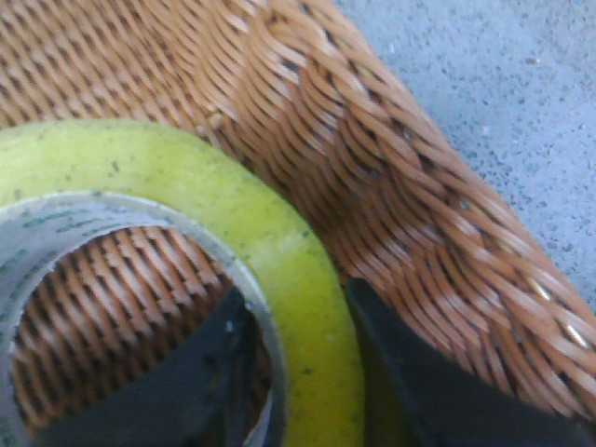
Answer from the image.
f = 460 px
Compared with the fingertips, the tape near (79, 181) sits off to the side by 4.1 cm to the left.
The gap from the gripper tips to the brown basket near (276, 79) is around 7.4 cm.
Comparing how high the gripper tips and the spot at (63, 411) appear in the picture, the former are higher.
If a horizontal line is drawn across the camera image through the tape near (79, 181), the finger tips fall below it.
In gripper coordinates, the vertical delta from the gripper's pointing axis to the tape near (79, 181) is 4.6 cm up.
